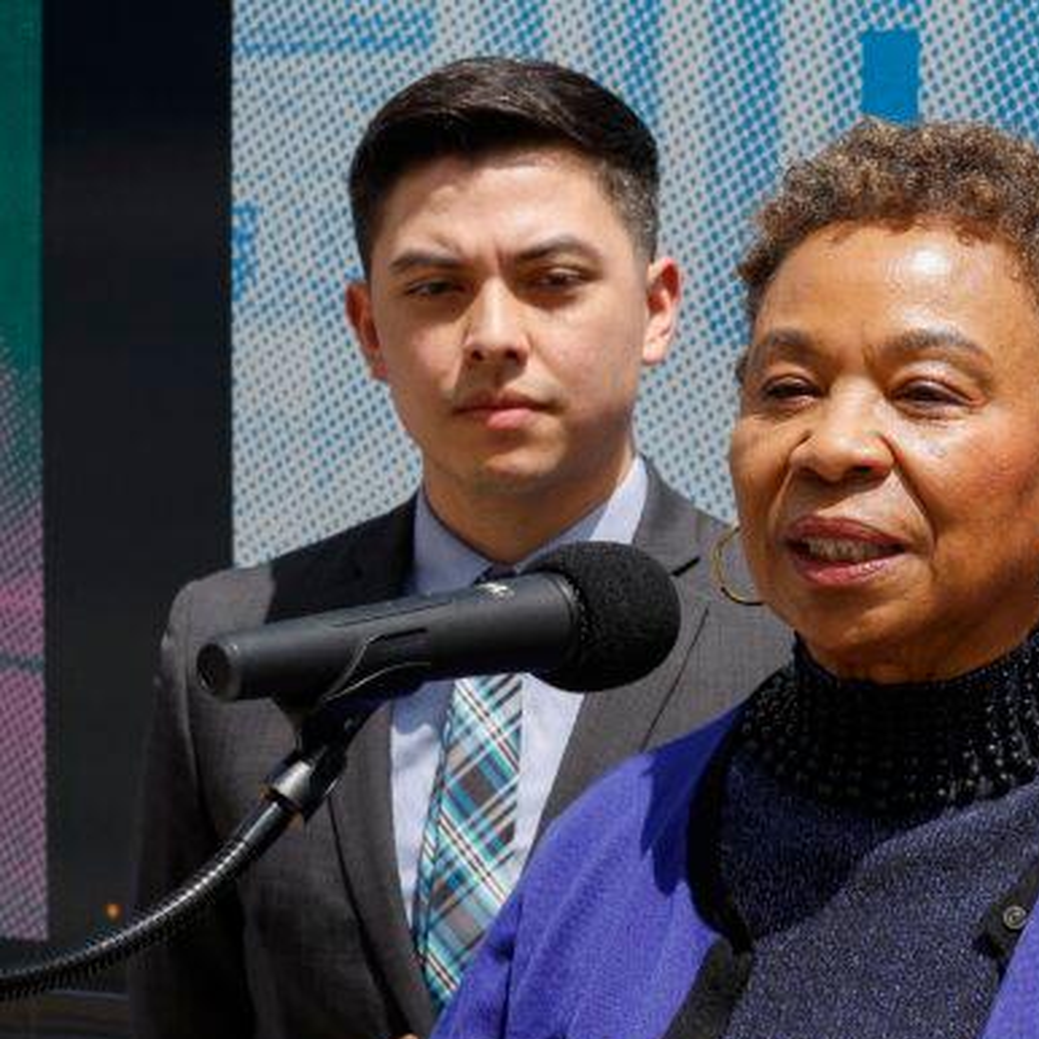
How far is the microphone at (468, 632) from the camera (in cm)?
284.9
